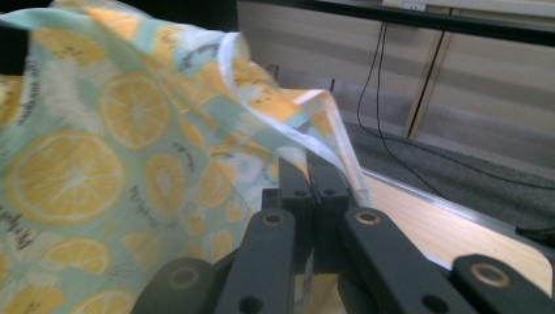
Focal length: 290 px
between pixel (432, 170) and pixel (251, 166) which is further from camera Answer: pixel (432, 170)
Which lies at the greater depth: pixel (204, 236) or pixel (454, 94)? Answer: pixel (454, 94)
Camera-to-pixel (415, 147) range? Roughly is fine. Answer: 1.5 m
Is pixel (522, 199) further back in the scene than pixel (449, 141)? Yes or no? Answer: no
Give an estimate of the distance between pixel (415, 147) and pixel (251, 166). Roughly is fine. Answer: 1.5 m
Give the 3D distance separating pixel (454, 94) and pixel (449, 141). Roughly is fine. Answer: 0.3 m
